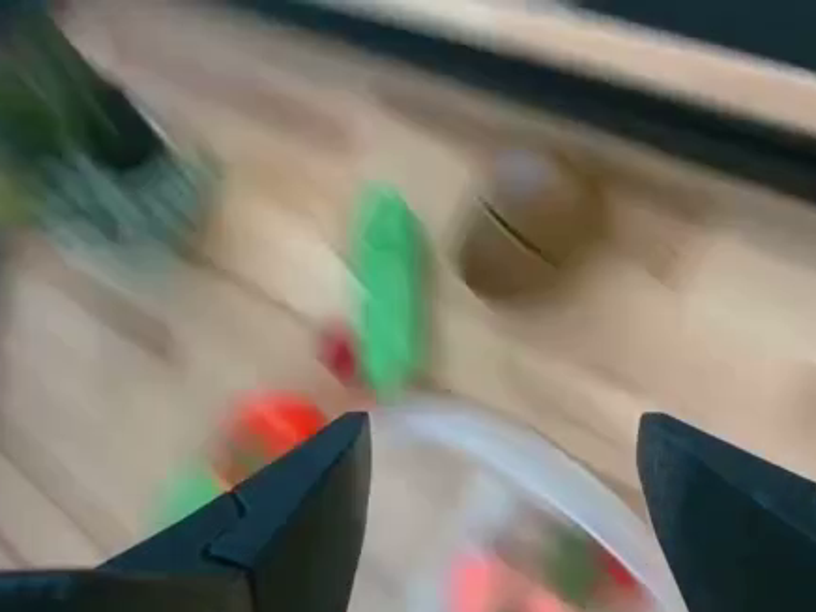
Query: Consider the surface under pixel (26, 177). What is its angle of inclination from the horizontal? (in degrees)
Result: 35 deg
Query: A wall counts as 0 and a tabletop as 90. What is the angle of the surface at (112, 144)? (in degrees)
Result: 4 deg
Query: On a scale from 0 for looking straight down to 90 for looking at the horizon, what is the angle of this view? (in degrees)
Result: 31 deg
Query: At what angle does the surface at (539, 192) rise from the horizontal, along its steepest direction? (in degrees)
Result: 14 deg
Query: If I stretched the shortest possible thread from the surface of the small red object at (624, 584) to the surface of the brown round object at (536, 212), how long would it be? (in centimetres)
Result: 10 centimeters
